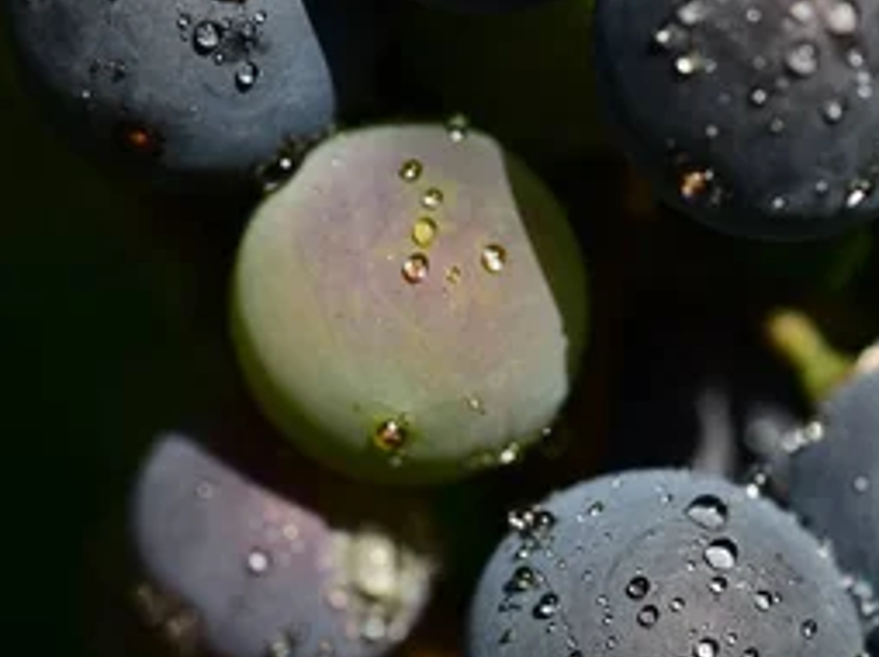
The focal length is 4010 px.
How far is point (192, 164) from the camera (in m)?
0.145
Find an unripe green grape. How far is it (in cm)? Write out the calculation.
Location: (410, 306)
Edges: (392, 126), (427, 482)
Span in the image = √((427 - 392)² + (482 - 126)²) = 358 px
Physical span ≈ 1.3 cm
Distance from the camera = focal length × physical span / span in the image = 4010 × 1.3 / 358 = 14.6 cm
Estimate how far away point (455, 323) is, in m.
0.145
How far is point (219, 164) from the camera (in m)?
0.146
